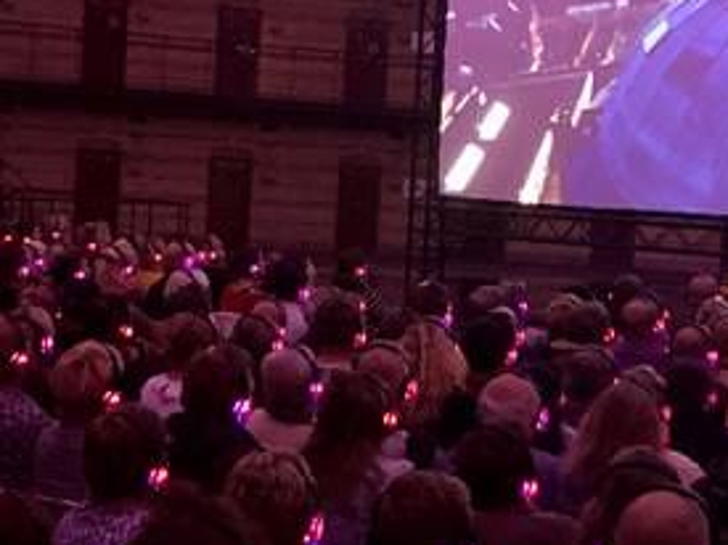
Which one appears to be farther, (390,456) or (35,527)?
(390,456)

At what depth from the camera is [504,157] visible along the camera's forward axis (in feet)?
81.8

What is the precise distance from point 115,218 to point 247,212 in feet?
8.65

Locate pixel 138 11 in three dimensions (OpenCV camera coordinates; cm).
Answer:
(-443, -513, 3266)

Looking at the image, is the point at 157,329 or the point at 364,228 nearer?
the point at 157,329

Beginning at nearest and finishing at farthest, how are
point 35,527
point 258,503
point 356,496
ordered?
point 35,527 → point 258,503 → point 356,496

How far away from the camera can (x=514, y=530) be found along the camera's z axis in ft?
17.7

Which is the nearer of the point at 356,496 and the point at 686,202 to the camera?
the point at 356,496

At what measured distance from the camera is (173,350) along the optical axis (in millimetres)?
8255

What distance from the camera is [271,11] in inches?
1315

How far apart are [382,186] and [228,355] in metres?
27.4

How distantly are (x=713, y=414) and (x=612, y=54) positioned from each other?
52.1 feet

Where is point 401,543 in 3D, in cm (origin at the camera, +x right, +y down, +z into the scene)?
(9, 69, 431)

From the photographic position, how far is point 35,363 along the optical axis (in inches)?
325

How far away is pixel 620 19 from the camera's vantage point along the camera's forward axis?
23117mm

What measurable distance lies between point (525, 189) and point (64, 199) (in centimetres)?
1103

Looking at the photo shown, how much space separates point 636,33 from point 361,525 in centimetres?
1774

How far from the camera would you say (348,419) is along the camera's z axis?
6193 millimetres

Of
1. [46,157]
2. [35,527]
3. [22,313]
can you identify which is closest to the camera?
[35,527]

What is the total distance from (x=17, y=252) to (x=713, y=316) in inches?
270

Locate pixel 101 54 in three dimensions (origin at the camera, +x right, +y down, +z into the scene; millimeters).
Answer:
(-5105, -4254, 32399)

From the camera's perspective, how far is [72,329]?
9417 millimetres

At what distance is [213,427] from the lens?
20.9ft
